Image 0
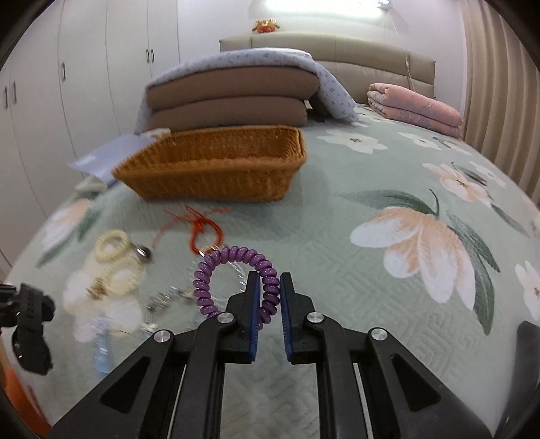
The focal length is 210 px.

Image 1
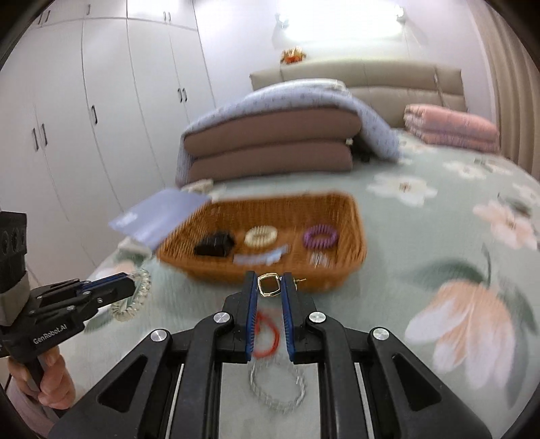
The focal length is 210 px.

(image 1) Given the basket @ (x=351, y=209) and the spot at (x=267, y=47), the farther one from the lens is the spot at (x=267, y=47).
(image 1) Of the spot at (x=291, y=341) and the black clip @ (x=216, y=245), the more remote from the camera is the black clip @ (x=216, y=245).
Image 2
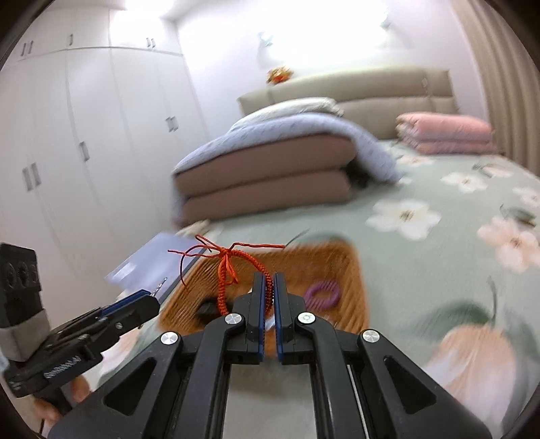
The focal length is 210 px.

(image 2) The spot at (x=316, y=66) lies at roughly 1.35 metres from the camera.
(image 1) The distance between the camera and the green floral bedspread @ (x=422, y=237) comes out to 0.28 metres.
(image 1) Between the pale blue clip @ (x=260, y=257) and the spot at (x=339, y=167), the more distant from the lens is the spot at (x=339, y=167).
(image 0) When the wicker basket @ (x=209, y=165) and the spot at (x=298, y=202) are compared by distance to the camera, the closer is the wicker basket @ (x=209, y=165).
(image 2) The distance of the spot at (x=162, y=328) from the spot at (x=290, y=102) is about 1.28 metres.
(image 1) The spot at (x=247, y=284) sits 0.10 metres from the camera.
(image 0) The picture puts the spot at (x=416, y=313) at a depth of 0.13 metres.
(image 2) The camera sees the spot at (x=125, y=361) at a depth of 0.25 metres.
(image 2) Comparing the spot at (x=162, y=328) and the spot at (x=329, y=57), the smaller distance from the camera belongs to the spot at (x=162, y=328).
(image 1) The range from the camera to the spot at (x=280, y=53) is 1.39 metres.
